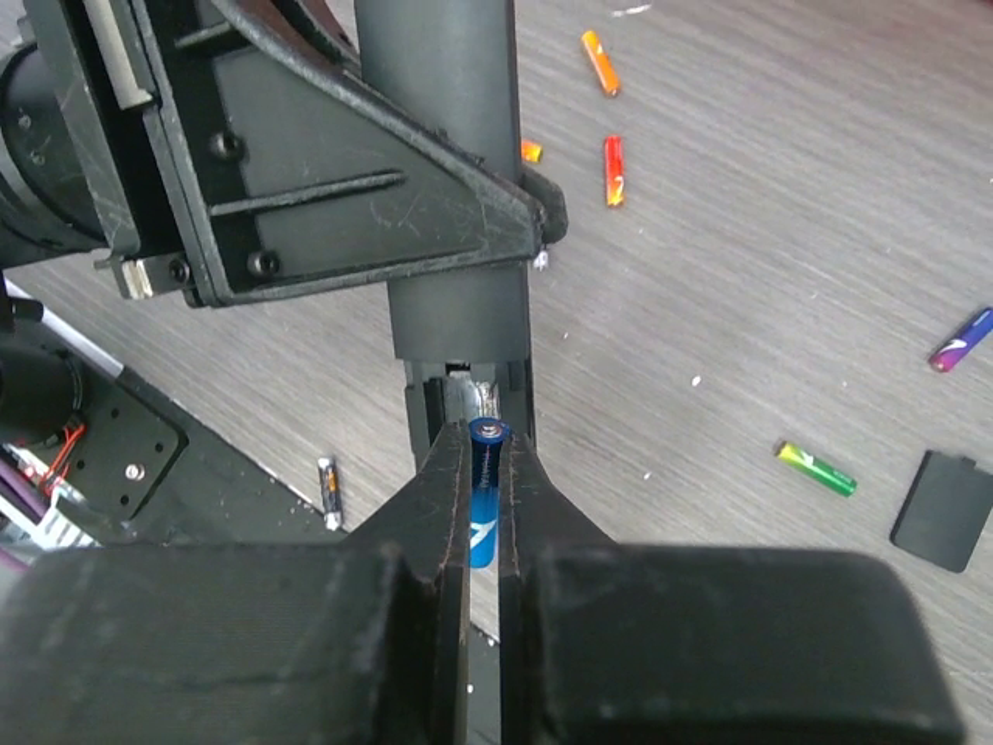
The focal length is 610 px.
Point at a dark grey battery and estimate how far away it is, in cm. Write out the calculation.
Location: (950, 497)
Edge pixels: (925, 558), (967, 460)
Size in pixels = sqrt((967 - 925)**2 + (558 - 460)**2) = 107 px
Physical size ~ 5.8 cm
Distance = focal length * physical size / size in pixels = 610 * 5.8 / 107 = 33.1 cm
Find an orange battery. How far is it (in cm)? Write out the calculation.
Location: (591, 42)
Edge pixels: (586, 32), (615, 95)
Size in pixels = sqrt((615 - 586)**2 + (95 - 32)**2) = 69 px
Physical size ~ 4.5 cm
Distance = focal length * physical size / size in pixels = 610 * 4.5 / 69 = 39.8 cm
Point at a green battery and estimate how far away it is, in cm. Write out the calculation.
Location: (787, 450)
Edge pixels: (777, 446), (854, 490)
Size in pixels = sqrt((854 - 777)**2 + (490 - 446)**2) = 89 px
Physical size ~ 4.6 cm
Distance = focal length * physical size / size in pixels = 610 * 4.6 / 89 = 31.5 cm
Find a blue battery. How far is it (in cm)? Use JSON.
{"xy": [487, 433], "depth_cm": 14.1}
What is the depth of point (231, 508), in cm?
38.0
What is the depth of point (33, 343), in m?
0.398
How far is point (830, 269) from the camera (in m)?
0.349
